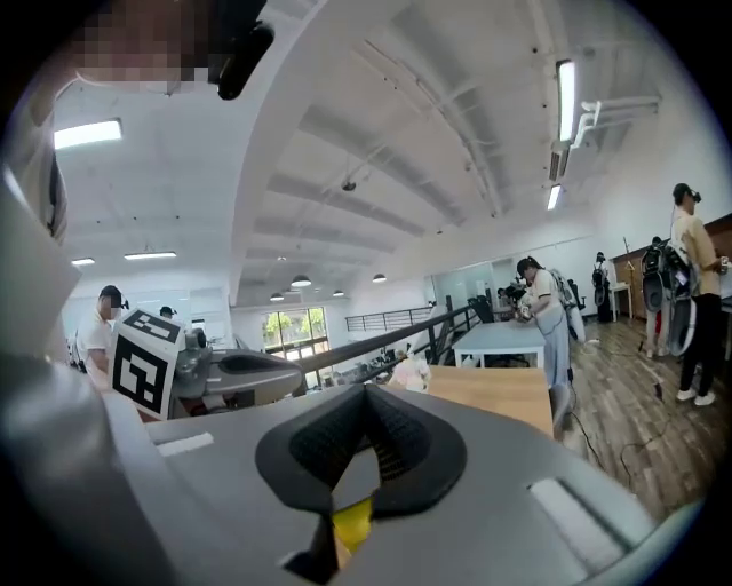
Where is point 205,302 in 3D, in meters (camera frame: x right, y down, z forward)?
(-5.893, 0.226, 5.011)

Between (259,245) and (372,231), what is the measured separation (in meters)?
3.433

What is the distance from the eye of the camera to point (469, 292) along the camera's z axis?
5653 mm

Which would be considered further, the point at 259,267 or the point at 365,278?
the point at 365,278

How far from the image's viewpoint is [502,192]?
3.145 meters

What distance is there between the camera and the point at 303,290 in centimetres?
645.6

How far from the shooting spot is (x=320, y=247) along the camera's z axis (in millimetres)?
5593

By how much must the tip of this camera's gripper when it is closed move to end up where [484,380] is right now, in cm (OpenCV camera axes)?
(62.0, 38.1, 63.5)

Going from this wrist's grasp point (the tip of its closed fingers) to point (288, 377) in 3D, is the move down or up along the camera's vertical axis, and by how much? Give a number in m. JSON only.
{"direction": "down", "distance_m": 0.037}

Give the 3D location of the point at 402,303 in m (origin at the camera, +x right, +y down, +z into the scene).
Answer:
(1.346, 0.274, 6.339)

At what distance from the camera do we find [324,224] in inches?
175.29

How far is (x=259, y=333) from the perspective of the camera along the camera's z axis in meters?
6.013

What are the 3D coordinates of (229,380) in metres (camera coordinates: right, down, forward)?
(-0.132, 0.081, 0.132)

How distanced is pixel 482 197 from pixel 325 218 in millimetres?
3882

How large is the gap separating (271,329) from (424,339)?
5.556m

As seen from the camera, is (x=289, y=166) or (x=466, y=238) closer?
(x=289, y=166)

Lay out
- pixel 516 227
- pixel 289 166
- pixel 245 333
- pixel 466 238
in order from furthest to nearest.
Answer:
pixel 245 333
pixel 466 238
pixel 516 227
pixel 289 166

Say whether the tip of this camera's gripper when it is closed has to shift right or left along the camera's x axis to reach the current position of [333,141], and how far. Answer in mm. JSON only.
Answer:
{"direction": "left", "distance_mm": 432}

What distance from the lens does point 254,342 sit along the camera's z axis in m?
5.866

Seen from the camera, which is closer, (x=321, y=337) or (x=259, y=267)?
(x=259, y=267)

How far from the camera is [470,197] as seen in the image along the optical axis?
11.701ft

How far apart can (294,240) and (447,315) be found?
14.942 feet

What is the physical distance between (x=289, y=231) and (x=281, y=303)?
128.36 inches

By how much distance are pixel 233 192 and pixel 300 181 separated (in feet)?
4.173

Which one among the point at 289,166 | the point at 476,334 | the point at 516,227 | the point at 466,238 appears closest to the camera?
the point at 476,334

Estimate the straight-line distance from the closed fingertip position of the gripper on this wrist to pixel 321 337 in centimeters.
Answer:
709.9

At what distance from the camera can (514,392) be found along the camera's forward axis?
1.804ft
